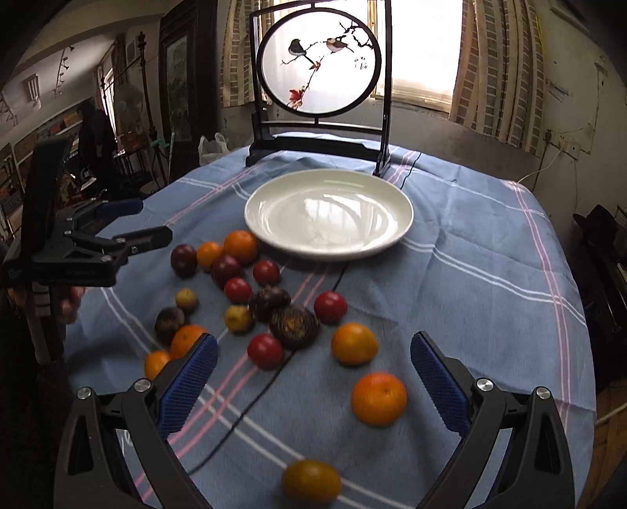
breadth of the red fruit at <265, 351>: 1.3 inches.
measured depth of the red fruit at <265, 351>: 7.5 inches.
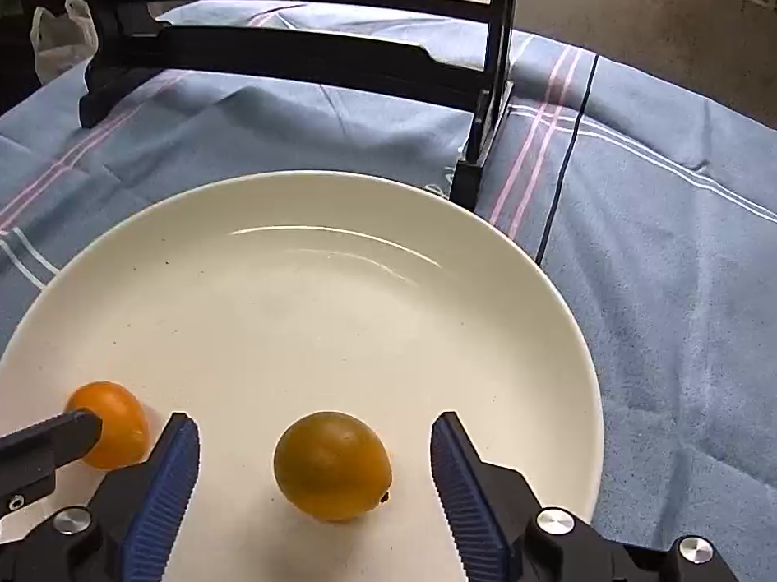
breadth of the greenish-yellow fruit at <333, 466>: 1.5 inches.
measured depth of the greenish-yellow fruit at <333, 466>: 6.2 inches.
